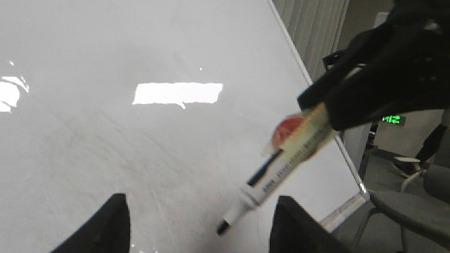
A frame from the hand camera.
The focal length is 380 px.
[request] Say whether the arm needs to shift left or right to align with the marker @ (280, 175).
[reply] right
[request] Tool tip moves 1.6 inches along its heading. Still short of the marker @ (280, 175) afterwards? Write 1 for yes and 0 for no.
[reply] 1
